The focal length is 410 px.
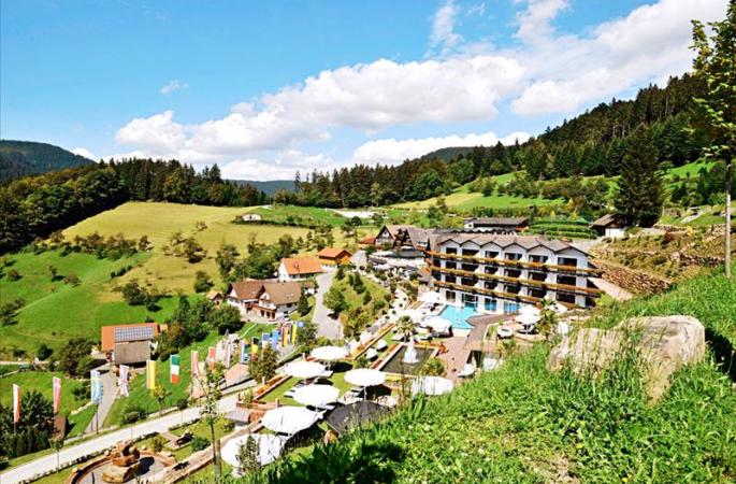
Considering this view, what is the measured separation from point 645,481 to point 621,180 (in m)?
58.0

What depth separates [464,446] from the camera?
14.2ft

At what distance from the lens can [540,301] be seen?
32.1m

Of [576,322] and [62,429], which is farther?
[62,429]

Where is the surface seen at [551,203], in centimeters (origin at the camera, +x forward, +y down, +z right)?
(7675, -722, 3478)

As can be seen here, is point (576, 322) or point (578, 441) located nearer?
point (578, 441)

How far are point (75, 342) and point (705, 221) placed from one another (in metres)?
66.6

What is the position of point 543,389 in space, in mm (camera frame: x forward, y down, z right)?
(5188, 1890, 2241)

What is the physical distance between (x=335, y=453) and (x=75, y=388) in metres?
44.6

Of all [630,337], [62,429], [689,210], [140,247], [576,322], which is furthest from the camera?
[140,247]

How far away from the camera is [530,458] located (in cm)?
418

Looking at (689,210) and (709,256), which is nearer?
(709,256)

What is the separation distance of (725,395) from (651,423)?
1360mm

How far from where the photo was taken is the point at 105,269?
6669cm

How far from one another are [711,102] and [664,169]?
7479 cm

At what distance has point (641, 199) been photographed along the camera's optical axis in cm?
4828

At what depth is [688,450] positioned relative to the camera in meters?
4.02

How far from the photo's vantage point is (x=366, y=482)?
12.6 feet

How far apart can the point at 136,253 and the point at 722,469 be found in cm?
8211

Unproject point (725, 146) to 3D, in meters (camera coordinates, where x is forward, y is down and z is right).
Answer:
(11.56, -2.71, 10.20)

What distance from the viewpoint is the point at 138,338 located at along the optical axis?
46.4 meters

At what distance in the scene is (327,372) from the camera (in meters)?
22.9

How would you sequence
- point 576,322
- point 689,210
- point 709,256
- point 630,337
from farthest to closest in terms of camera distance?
point 689,210
point 709,256
point 576,322
point 630,337
